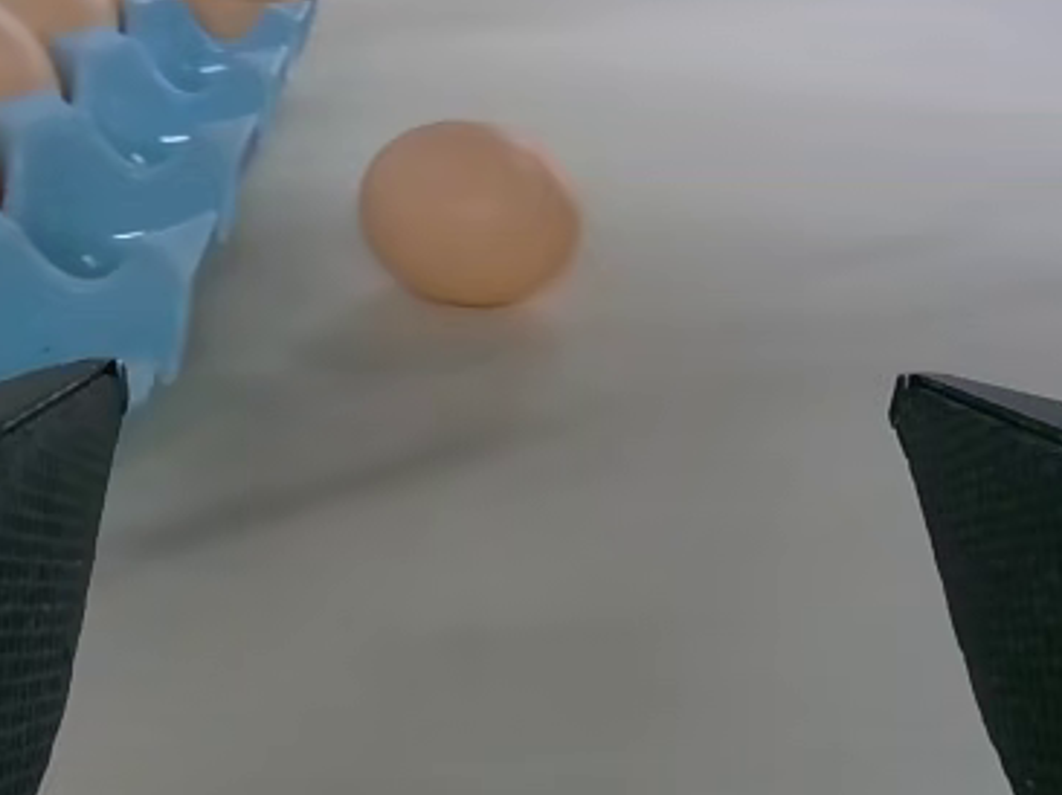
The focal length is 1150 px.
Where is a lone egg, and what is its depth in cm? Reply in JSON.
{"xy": [468, 216], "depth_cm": 24.2}
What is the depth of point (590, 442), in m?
0.22
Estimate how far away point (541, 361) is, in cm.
24.0
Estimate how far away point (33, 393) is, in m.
0.09
